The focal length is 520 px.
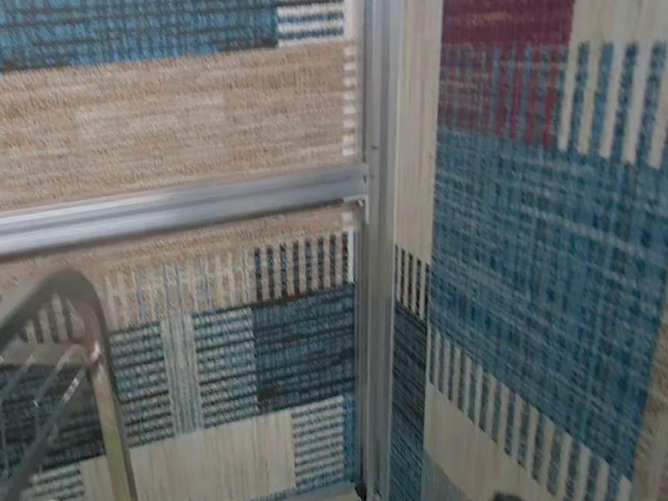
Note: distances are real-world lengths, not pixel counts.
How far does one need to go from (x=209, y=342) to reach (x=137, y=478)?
0.179 m

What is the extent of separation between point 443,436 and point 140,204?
37.9 cm

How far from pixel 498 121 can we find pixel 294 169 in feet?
0.659

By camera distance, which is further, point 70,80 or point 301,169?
point 301,169

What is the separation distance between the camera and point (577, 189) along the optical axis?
369 mm

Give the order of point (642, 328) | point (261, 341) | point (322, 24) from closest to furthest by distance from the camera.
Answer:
point (642, 328), point (322, 24), point (261, 341)

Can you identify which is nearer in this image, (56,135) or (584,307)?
(584,307)

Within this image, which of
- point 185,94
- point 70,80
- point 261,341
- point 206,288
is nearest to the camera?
point 70,80

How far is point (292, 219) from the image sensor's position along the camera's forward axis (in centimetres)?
56.6

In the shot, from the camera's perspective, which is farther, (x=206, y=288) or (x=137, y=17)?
(x=206, y=288)

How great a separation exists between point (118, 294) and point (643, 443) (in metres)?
0.439

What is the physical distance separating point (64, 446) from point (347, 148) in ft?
1.426

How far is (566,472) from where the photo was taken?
42.9cm

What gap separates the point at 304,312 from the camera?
61.3 centimetres

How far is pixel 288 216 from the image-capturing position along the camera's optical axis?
56.4cm

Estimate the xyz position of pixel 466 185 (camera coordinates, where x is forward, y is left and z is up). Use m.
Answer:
(0.466, -0.105, 0.052)

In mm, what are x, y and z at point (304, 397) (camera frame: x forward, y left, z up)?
(649, 43, -170)

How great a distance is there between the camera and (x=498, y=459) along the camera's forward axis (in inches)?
19.63

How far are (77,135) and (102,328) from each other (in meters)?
0.219

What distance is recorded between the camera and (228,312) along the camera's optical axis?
570 mm

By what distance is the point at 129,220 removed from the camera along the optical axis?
0.454 m

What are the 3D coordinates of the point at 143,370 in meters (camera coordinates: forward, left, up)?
(0.547, 0.213, -0.125)

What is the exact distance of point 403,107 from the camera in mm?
526
